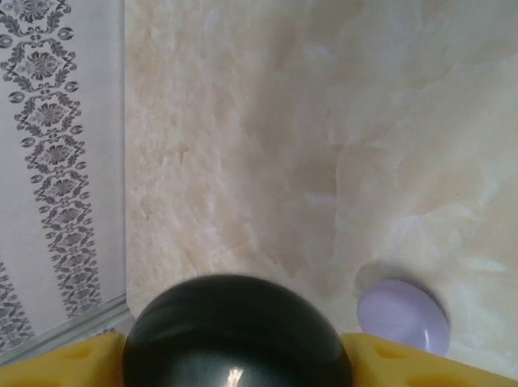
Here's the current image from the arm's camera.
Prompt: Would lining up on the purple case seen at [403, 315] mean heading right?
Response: Yes

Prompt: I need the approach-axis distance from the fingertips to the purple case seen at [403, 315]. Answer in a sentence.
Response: The approach-axis offset between the TCP and the purple case seen at [403, 315] is 0.083 m.

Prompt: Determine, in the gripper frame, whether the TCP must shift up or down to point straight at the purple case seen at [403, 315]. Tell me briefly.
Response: You'd move down.

